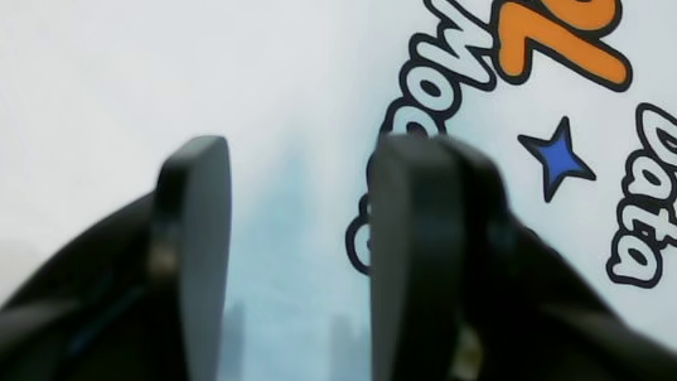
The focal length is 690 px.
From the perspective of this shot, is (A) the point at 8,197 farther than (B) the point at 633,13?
No

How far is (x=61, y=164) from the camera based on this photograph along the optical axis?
0.601 feet

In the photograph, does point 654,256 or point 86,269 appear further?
point 654,256

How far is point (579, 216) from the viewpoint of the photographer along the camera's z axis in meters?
0.234

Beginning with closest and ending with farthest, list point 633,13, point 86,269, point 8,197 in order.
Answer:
point 86,269, point 8,197, point 633,13

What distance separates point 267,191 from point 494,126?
0.267 ft

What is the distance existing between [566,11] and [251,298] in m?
0.154

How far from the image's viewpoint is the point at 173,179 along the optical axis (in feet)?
0.305

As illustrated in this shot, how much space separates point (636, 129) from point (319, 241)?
0.128 metres

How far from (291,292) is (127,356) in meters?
0.112

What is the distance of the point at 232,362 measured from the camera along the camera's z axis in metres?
0.187

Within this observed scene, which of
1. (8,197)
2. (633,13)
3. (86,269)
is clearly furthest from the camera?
(633,13)

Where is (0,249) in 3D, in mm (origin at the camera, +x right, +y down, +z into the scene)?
(-87, 15, 174)

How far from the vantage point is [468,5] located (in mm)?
238

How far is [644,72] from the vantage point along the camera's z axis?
0.257m

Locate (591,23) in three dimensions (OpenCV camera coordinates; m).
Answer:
(0.092, -0.061, 0.254)

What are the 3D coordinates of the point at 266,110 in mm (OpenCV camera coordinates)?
(-22, -24, 206)

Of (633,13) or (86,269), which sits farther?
(633,13)

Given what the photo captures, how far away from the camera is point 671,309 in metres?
0.238

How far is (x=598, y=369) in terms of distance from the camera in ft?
0.224

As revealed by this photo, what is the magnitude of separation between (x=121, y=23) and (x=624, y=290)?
183 millimetres

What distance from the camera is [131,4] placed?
0.199m

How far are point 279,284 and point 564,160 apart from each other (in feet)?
0.358
